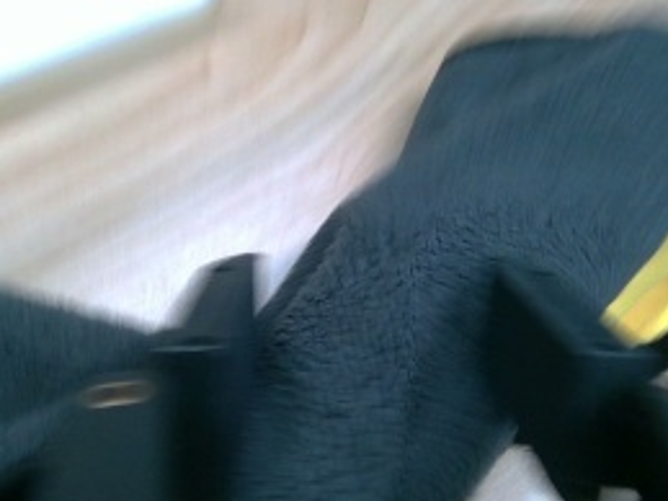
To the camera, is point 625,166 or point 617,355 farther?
point 625,166

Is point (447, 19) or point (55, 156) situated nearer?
point (55, 156)

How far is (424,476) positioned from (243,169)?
11.7cm

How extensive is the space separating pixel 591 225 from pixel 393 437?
0.070 meters

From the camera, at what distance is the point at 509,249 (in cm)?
11.4

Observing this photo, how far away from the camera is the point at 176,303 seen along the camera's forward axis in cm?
14.7

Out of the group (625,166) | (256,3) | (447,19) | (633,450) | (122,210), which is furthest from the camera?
(447,19)

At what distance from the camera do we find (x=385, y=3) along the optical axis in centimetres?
25.3

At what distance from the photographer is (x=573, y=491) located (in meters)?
0.076

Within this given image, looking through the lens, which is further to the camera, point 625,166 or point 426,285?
point 625,166

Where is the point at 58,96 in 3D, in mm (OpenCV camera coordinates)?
(-89, -49, 179)

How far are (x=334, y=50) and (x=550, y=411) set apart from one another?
7.16 inches

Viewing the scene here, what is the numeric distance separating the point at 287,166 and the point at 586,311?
121 millimetres

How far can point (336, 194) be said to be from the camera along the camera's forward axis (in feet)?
0.597

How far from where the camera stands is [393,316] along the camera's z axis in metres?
0.098

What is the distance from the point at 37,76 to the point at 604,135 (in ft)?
0.540

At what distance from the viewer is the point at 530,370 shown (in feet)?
0.275

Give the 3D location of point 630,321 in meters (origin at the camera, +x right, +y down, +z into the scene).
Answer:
(0.082, 0.020, 0.156)

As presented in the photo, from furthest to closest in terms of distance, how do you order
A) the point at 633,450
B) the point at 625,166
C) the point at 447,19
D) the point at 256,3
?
the point at 447,19 > the point at 256,3 > the point at 625,166 > the point at 633,450

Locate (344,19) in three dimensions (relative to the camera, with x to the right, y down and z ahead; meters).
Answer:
(0.004, -0.097, 0.239)

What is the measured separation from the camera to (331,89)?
8.31 inches

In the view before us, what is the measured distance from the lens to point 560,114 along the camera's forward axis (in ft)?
0.494

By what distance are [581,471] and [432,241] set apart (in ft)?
0.168
